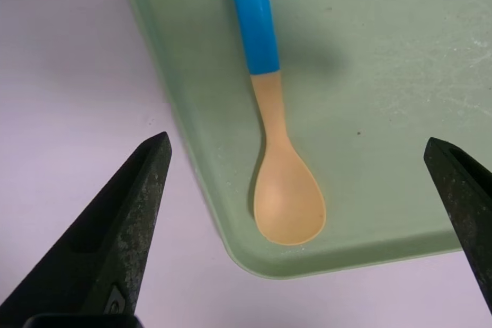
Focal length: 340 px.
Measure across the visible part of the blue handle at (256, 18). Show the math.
True size ≈ 1.4 cm
Endpoints: (239, 21), (271, 16)
Size in the image = √((271 - 239)² + (21 - 16)²) = 32 px
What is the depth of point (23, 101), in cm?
18.0
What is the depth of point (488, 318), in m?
0.26
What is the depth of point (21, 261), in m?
0.23
